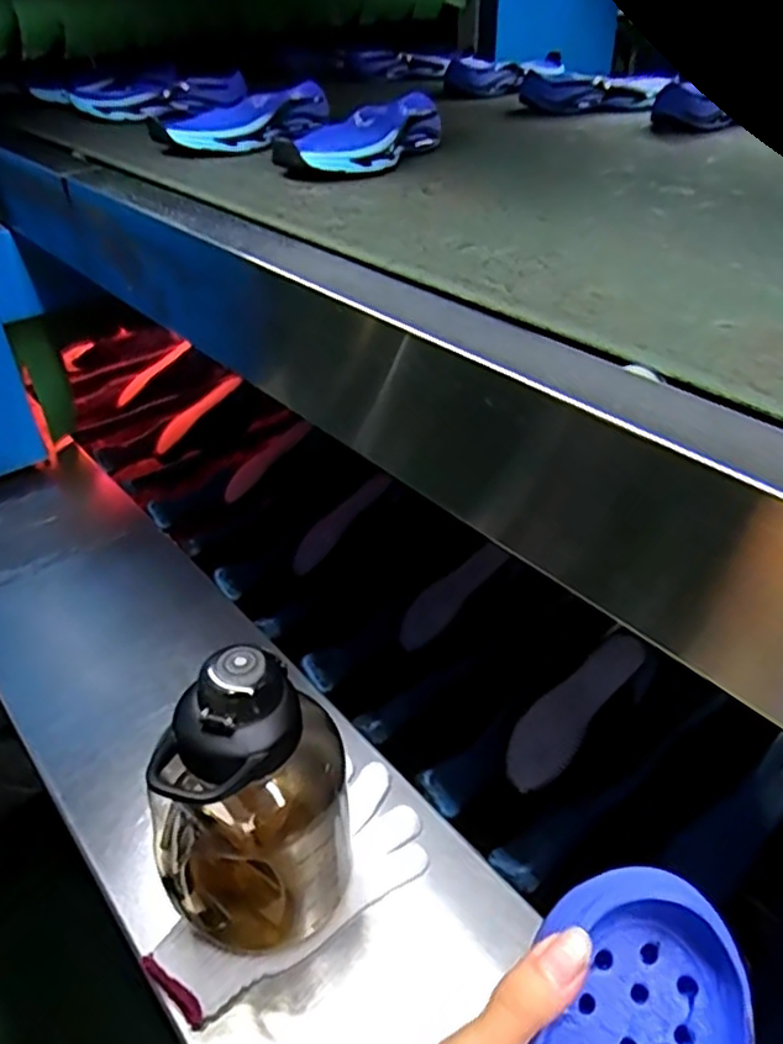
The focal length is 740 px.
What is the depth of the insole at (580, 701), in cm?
69.0
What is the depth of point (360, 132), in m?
0.660
